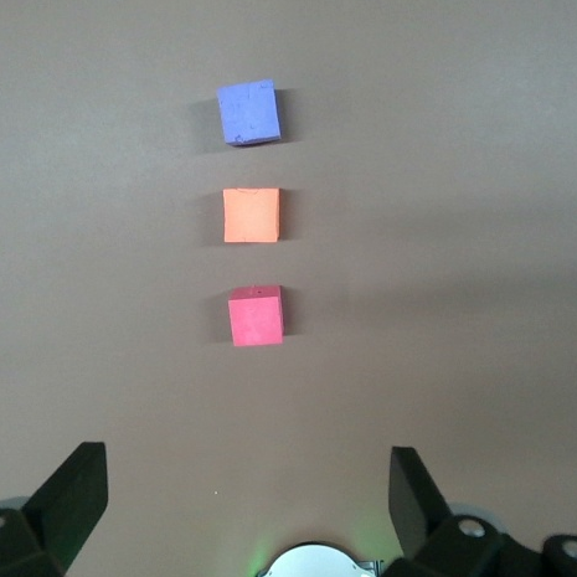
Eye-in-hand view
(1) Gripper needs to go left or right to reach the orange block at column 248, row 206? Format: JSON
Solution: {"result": "left"}
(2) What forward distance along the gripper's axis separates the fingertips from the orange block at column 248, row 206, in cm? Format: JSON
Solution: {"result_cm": 40.2}
